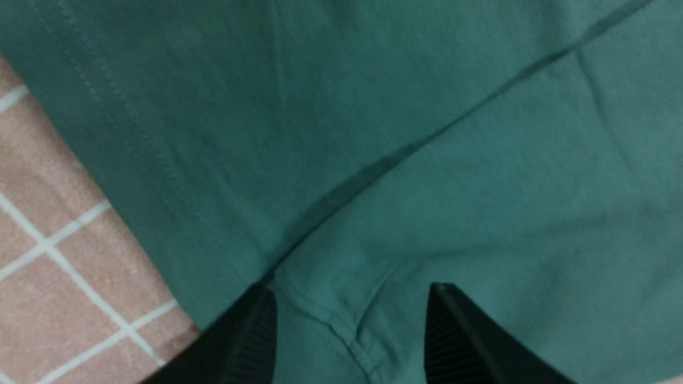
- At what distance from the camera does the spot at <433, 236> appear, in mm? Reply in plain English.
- From the viewpoint of this photo, the spot at <433, 236> is 170 mm away.
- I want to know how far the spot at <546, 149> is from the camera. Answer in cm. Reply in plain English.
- The range from the camera to the spot at <546, 149> is 16.2 cm.
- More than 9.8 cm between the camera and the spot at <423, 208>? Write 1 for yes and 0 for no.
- 1
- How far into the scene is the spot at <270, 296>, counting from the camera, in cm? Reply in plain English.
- Measured from the camera, the spot at <270, 296> is 10.7 cm away.
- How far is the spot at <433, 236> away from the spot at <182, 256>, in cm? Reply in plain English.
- The spot at <433, 236> and the spot at <182, 256> sit about 8.6 cm from each other.
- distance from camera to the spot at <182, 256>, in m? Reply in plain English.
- The spot at <182, 256> is at a depth of 0.162 m.
